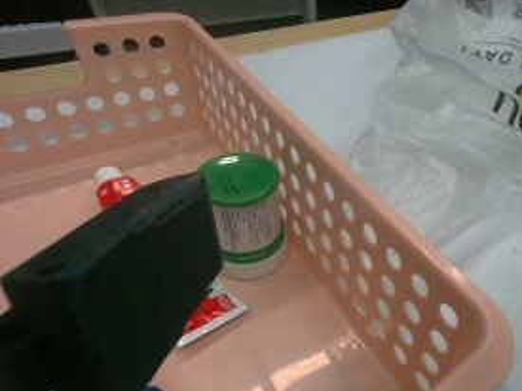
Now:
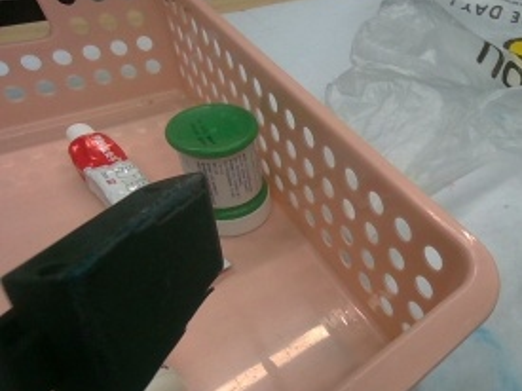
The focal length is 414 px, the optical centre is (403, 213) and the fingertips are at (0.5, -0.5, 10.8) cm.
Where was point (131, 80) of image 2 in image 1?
[157, 123]
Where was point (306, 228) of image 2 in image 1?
[322, 273]
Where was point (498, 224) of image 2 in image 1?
[507, 269]
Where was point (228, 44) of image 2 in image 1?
[252, 96]
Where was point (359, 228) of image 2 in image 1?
[375, 279]
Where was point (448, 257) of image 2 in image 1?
[464, 317]
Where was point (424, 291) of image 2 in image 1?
[439, 345]
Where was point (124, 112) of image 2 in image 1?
[149, 153]
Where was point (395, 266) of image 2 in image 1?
[410, 318]
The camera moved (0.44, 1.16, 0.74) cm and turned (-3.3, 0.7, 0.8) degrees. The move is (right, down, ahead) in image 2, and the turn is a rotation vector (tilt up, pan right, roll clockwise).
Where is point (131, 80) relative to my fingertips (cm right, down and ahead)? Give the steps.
Match in image 1: (157, 123)
Lens distortion: small
Corrected for the turn = (157, 123) rotated by (3.3, -0.7, -0.8) degrees = (145, 100)
Shift in y = 100 − 80 = 20 px
Pixels from centre = 100 − 213 = -113 px
Depth = (focal length × move down − pixels from centre × move ahead) / shift = (414 × 1.16 − (-113) × 0.74) / 20 = (480.24 − (-83.62)) / 20 = 563.86 / 20 = 28.2 cm
Right of the camera ≈ -18.7 cm
Down from the camera ≈ -9.2 cm
From the fingertips = (right, down, depth) − fingertips = (-18.7, -9.2, 28.2) − (0.5, -0.5, 10.8) = (-19.2, -8.7, 17.4) cm
Would the fingertips close on that exact spot? no
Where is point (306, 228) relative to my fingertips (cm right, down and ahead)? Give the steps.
Match in image 1: (322, 273)
Lens distortion: small
Corrected for the turn = (322, 273) rotated by (3.3, -0.7, -0.8) degrees = (318, 250)
Shift in y = 250 − 228 = 22 px
Pixels from centre = 250 − 213 = 37 px
Depth = (focal length × move down − pixels from centre × move ahead) / shift = (414 × 1.16 − 37 × 0.74) / 22 = (480.24 − 27.38) / 22 = 452.86 / 22 = 20.6 cm
Right of the camera = (x − centre x) × depth / focal length = (306 − 403) × 20.6 / 414 = -4.8 cm
Down from the camera = (y − centre y) × depth / focal length = (228 − 213) × 20.6 / 414 = 0.7 cm
From the fingertips = (right, down, depth) − fingertips = (-4.8, 0.7, 20.6) − (0.5, -0.5, 10.8) = (-5.3, 1.2, 9.8) cm
Would the fingertips close on that exact spot? no
